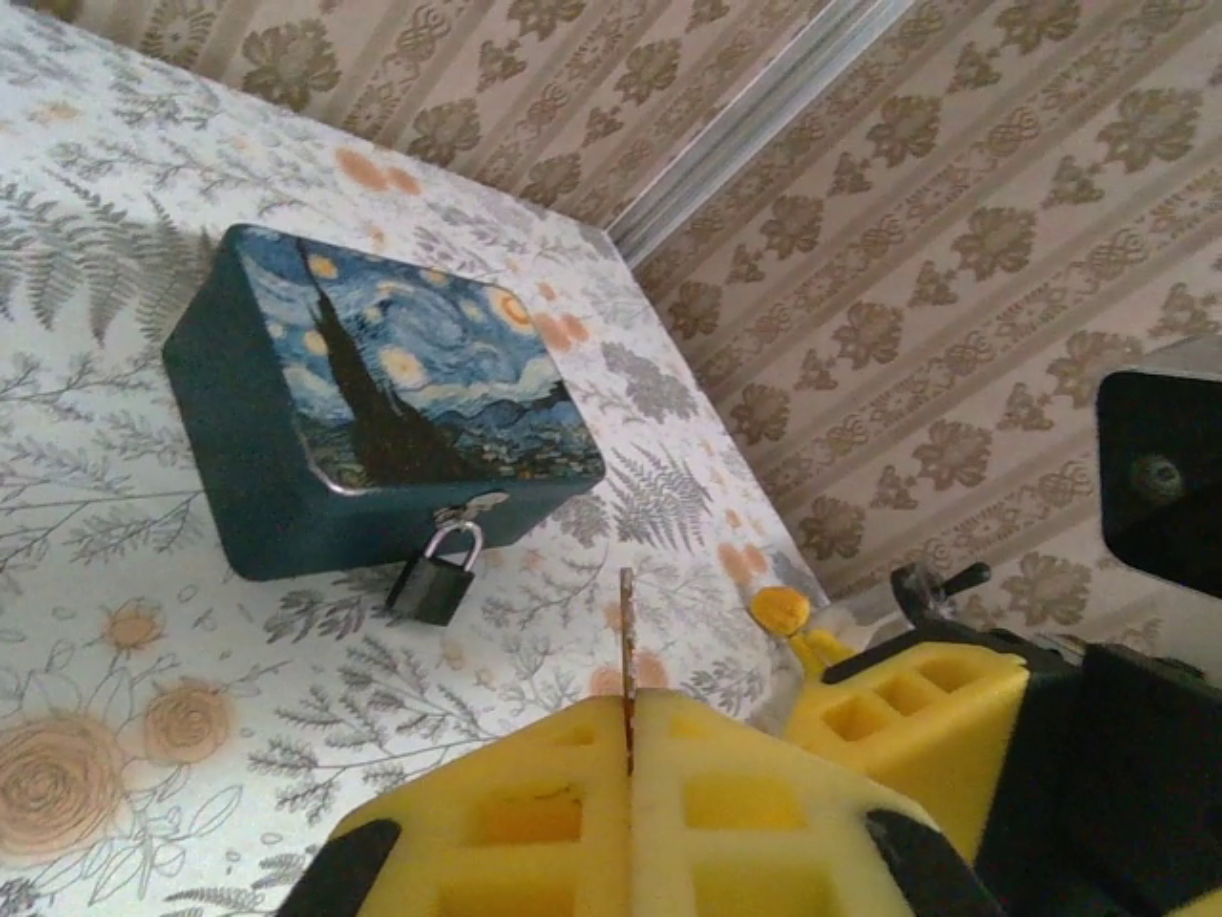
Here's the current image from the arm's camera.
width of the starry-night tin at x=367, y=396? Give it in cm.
Looks like 18.1 centimetres.
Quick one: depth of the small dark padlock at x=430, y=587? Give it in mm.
About 333 millimetres.
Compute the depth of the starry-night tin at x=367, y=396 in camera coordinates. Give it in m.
0.295 metres.
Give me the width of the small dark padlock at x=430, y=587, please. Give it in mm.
About 29 millimetres.
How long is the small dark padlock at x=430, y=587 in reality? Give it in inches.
Approximately 2.0 inches.
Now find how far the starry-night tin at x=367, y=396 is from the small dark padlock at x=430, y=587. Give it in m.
About 0.092 metres.
